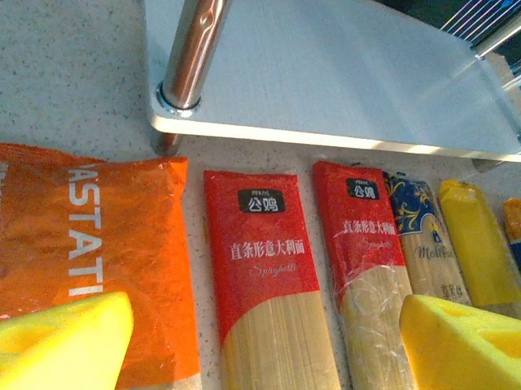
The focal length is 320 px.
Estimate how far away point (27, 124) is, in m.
0.23
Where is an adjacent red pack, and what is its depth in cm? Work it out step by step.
Pixel: (261, 252)
Edge pixels: (212, 258), (309, 248)
Span in pixels = sqrt((309 - 212)**2 + (258 - 248)**2) = 98 px
True span ~ 7.9 cm
Distance from the camera = focal length * true span / span in pixels = 320 * 7.9 / 98 = 25.8 cm
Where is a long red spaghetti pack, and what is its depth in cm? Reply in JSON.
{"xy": [275, 344], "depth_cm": 21.6}
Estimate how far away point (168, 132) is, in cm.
24.2
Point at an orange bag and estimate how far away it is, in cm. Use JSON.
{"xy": [91, 227], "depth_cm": 17.2}
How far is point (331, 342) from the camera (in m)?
0.26
